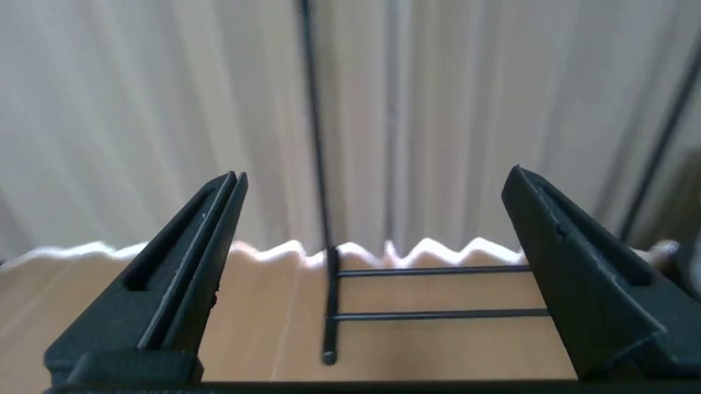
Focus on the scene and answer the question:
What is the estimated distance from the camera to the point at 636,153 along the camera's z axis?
0.967 metres

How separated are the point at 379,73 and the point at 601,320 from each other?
0.837 m

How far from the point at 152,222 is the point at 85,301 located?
314 millimetres

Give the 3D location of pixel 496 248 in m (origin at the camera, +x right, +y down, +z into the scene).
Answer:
(0.486, 0.179, 1.170)

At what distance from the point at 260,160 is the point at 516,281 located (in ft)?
2.803

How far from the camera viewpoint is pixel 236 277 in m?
1.164

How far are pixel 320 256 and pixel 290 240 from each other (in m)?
0.123

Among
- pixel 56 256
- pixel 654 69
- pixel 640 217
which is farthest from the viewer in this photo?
pixel 56 256

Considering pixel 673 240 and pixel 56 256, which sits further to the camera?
pixel 56 256

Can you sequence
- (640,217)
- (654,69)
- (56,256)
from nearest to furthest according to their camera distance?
(654,69), (640,217), (56,256)

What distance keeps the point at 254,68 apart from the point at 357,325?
74.2cm

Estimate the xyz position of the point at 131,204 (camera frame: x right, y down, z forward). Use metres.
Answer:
(-0.707, 0.031, 1.152)

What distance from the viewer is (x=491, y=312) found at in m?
0.986

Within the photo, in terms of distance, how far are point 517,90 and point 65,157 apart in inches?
51.26

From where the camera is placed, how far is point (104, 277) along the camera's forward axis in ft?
3.938

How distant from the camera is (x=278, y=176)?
110.5cm

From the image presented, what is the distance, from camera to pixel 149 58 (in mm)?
895

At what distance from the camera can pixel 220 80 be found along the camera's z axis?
36.22 inches

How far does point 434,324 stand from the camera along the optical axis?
97.6 centimetres

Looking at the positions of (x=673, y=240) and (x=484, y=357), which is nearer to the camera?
(x=484, y=357)

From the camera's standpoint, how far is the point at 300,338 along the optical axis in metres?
0.963

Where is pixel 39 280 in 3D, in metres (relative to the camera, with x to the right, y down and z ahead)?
(-1.061, 0.297, 1.208)

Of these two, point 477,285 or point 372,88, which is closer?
point 372,88
